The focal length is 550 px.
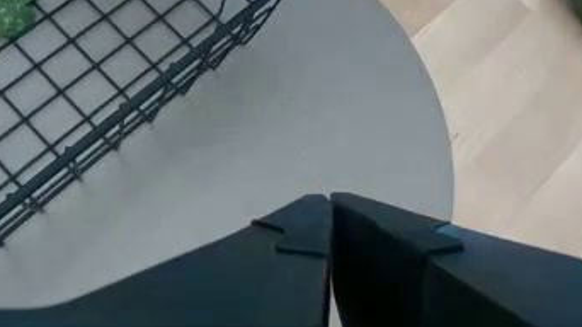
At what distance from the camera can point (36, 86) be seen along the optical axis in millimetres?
351

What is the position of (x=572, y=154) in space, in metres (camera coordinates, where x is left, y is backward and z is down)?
(-0.206, -0.410, -0.007)

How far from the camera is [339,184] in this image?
371mm

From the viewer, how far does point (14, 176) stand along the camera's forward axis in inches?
13.04

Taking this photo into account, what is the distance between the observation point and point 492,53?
16.67 inches

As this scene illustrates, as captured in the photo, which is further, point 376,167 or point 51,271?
point 376,167

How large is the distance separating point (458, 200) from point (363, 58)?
120mm

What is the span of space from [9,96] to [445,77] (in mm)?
303

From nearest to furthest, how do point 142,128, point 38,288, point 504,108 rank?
point 38,288 < point 142,128 < point 504,108

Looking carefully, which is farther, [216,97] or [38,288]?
[216,97]

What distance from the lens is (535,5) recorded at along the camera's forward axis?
44.5 cm

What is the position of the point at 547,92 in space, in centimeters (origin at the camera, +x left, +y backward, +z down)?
(-19.5, -42.2, -5.4)

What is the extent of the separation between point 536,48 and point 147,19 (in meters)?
0.299

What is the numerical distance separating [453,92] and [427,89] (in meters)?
0.020

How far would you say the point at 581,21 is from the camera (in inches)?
17.66

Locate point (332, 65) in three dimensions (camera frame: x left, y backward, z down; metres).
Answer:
(-0.030, -0.395, -0.071)

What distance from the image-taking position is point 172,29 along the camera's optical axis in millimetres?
378

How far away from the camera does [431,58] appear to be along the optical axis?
41.3 centimetres

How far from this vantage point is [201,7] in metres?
0.390

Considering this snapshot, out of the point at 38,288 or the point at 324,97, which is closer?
the point at 38,288

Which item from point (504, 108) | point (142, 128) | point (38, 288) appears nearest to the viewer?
point (38, 288)

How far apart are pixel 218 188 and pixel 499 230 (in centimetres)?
19.2

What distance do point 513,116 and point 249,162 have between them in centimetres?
19.9
